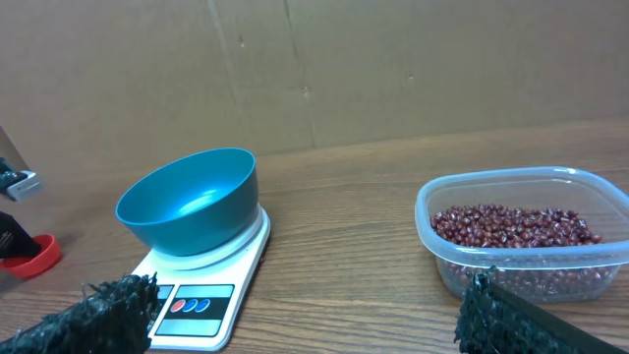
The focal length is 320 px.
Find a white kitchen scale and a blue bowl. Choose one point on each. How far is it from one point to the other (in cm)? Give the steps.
White kitchen scale: pixel (203, 280), depth ≈ 34.0 cm
Blue bowl: pixel (200, 215), depth ≈ 31.6 cm
Gap across the image ≈ 7.3 cm
Depth gap = 34.0 - 31.6 = 2.4 cm
Distance = √(gap across the image² + depth gap²) = √(7.3² + 2.4²) = 7.7 cm
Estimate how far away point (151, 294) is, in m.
0.09
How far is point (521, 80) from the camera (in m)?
0.51
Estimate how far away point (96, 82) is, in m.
0.67
